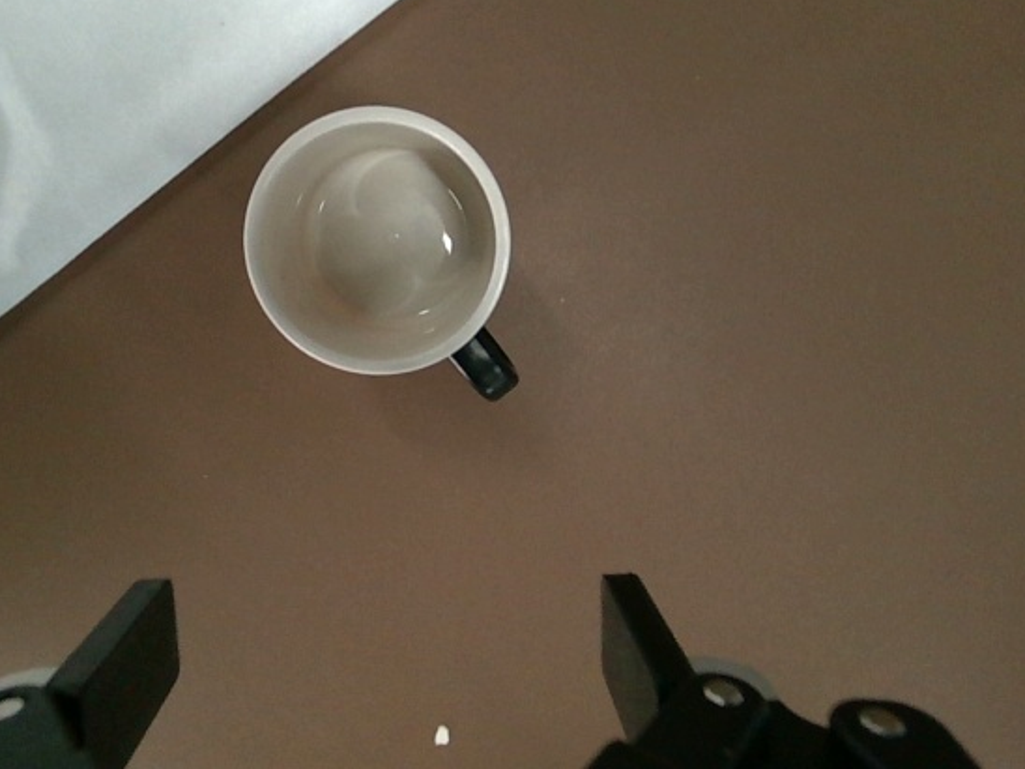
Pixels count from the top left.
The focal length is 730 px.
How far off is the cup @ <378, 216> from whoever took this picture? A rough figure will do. 34 centimeters
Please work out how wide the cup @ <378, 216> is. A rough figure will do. 9 centimeters
